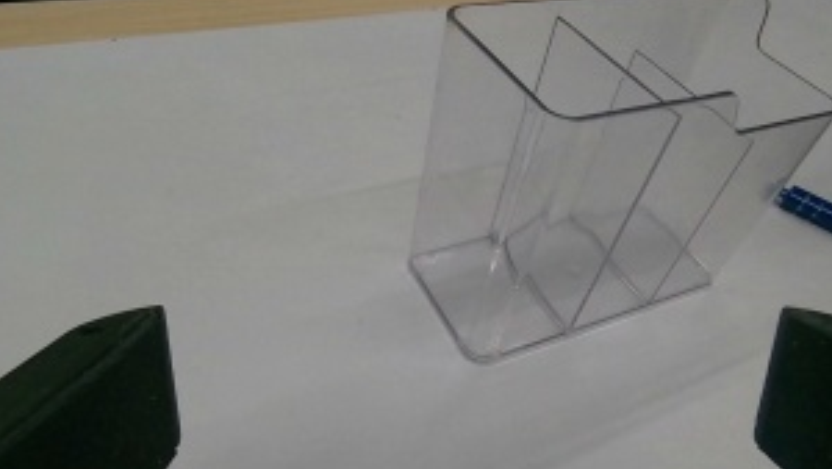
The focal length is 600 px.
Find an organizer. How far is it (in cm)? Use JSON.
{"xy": [628, 129], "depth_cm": 15.4}
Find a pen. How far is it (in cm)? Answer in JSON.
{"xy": [800, 203], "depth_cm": 30.4}
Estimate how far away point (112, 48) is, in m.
0.316
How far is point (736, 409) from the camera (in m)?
0.224
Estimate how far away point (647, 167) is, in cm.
17.1
